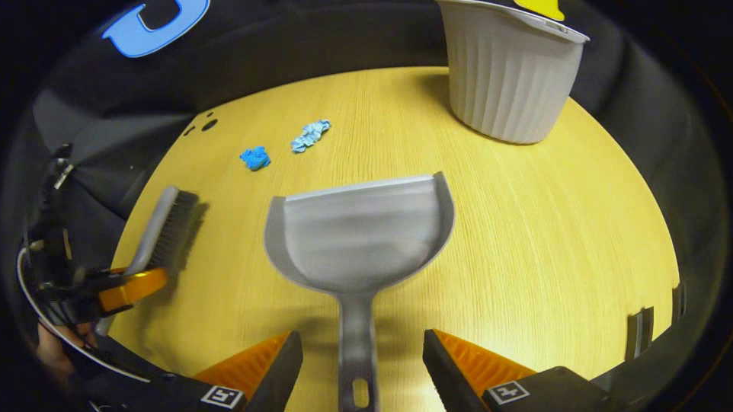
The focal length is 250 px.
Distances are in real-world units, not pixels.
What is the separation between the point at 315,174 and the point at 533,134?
33.5 centimetres

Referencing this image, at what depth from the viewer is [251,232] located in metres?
0.292

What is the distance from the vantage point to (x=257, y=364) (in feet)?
0.290

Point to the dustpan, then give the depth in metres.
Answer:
(361,234), 0.262 metres

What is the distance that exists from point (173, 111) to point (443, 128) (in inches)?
30.78

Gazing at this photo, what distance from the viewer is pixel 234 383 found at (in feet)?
0.219

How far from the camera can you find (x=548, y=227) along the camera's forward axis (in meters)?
0.230

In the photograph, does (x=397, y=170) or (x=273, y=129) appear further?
(x=273, y=129)

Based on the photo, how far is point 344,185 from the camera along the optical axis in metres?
0.315

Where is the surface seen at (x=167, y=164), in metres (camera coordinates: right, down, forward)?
(-0.506, -0.139, 0.465)

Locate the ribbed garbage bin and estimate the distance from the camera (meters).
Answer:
(510, 77), 0.229 meters

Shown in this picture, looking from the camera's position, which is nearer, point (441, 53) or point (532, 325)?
point (532, 325)

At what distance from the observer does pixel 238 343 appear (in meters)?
0.202

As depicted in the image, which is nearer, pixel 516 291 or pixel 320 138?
pixel 516 291

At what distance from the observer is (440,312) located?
0.199 metres

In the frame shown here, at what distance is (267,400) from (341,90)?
583 mm

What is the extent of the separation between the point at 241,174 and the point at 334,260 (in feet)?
0.813

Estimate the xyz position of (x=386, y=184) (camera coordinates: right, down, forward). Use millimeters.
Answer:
(25, -30, 294)

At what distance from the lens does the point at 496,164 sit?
11.76 inches
